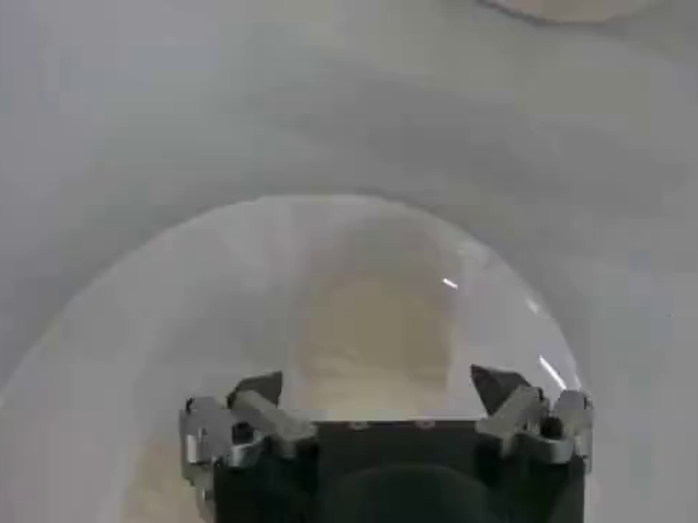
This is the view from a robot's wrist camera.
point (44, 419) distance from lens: 20.6 centimetres.
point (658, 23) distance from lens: 30.0 centimetres.
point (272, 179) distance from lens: 24.3 centimetres.
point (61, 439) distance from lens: 21.0 centimetres.
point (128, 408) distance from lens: 22.0 centimetres.
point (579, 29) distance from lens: 28.6 centimetres.
